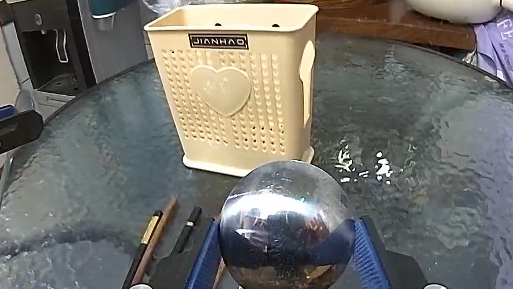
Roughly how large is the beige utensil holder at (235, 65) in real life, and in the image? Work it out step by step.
Real span ≈ 16.9 cm
Edge pixels: (231, 5), (234, 175)
Span in pixels = sqrt((234 - 231)^2 + (175 - 5)^2) = 170 px
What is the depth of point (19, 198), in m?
0.334
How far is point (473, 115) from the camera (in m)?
0.426
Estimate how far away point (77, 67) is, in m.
0.856
